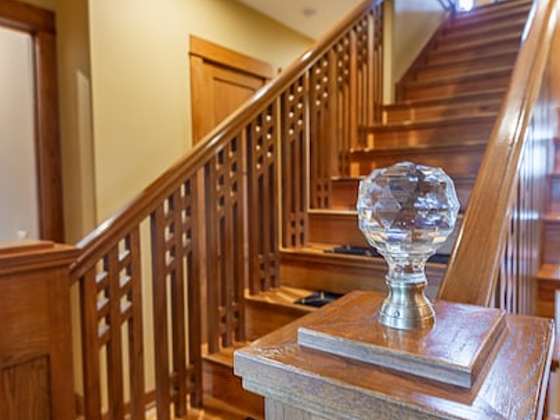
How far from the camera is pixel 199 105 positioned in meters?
2.79

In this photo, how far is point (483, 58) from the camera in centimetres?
309

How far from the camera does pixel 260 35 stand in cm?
324

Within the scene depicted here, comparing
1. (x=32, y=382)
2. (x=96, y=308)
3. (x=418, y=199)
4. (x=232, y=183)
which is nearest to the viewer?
(x=418, y=199)

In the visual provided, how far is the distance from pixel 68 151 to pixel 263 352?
7.08ft

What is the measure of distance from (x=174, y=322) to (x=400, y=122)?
6.40 feet

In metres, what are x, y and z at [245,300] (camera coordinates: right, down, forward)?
(-0.15, 0.40, 1.93)

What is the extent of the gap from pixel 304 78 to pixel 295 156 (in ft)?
1.34

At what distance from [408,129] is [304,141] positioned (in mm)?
736

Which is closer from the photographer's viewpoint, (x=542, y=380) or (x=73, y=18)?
(x=542, y=380)

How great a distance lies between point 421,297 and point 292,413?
0.75 feet

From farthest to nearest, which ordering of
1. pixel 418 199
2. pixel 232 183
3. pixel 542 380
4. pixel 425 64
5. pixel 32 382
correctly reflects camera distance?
pixel 425 64
pixel 232 183
pixel 32 382
pixel 418 199
pixel 542 380

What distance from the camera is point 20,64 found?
8.89ft

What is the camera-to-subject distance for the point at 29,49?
2385 millimetres

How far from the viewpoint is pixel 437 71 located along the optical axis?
324 cm

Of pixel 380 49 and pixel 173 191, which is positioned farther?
pixel 380 49

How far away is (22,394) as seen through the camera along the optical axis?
3.78 ft

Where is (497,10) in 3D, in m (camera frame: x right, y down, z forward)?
(1.92, -1.76, 3.59)

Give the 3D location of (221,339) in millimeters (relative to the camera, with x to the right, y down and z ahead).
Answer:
(-246, 561, 1889)

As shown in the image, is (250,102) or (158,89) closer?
(250,102)

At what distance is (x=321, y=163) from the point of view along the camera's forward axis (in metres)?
2.42

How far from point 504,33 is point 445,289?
330cm

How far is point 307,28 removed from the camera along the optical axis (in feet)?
11.7
